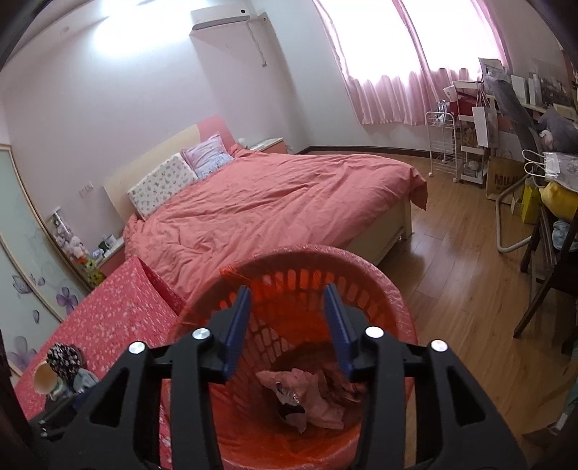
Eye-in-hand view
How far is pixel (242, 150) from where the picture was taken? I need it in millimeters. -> Around 2077 mm.
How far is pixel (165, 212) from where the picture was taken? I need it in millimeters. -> Around 1548 mm.
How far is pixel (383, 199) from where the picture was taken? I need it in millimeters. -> Around 772 mm.
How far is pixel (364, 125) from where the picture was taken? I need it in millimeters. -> Around 2084 mm.
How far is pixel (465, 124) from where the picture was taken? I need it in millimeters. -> Around 1062 mm.
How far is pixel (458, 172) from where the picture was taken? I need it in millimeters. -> Around 1295 mm.
